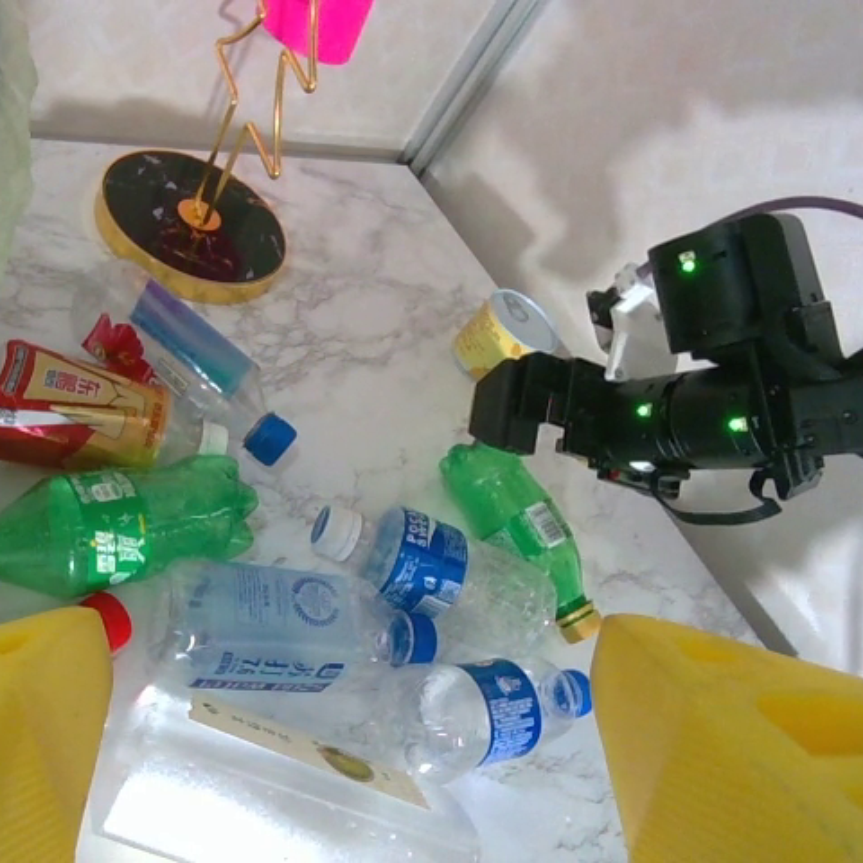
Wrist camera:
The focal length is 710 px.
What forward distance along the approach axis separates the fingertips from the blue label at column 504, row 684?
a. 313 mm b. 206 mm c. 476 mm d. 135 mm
b. 206 mm
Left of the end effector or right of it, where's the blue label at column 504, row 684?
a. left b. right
b. right
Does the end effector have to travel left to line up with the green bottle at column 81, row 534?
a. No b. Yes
b. Yes
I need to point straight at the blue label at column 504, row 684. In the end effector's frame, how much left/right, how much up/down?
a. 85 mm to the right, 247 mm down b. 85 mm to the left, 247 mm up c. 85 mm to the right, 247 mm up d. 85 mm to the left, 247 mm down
a. 85 mm to the right, 247 mm down
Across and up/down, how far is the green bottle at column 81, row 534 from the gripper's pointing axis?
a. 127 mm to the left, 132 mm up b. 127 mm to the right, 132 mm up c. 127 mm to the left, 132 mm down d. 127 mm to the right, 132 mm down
c. 127 mm to the left, 132 mm down
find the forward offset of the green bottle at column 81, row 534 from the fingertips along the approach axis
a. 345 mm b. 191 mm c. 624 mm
b. 191 mm
